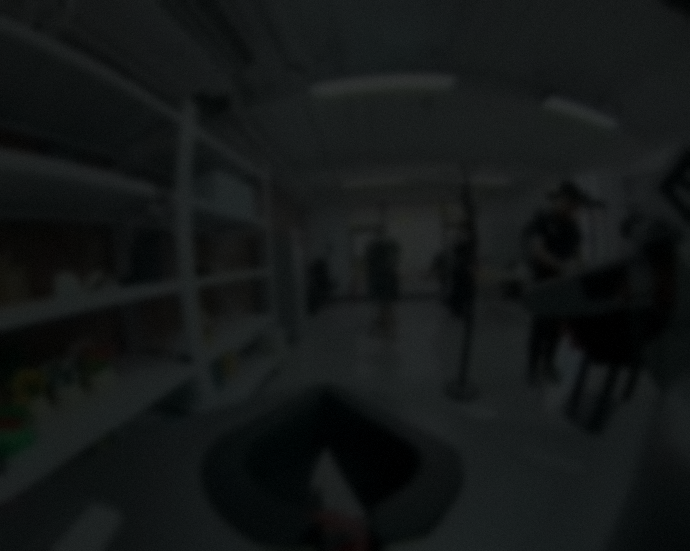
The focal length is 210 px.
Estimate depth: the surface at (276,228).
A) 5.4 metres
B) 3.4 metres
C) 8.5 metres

B

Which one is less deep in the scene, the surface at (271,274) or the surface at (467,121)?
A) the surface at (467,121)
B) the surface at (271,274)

B

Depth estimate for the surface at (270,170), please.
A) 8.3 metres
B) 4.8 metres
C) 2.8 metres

C

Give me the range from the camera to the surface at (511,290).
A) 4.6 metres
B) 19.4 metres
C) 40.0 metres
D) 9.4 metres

A

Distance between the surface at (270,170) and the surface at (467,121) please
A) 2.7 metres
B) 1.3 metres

A

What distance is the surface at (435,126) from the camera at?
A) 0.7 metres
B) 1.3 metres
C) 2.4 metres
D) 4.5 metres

C

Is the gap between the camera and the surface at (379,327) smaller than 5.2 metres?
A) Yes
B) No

A

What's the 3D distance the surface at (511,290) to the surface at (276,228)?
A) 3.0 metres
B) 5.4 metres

B

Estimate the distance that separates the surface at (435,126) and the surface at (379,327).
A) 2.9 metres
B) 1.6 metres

A

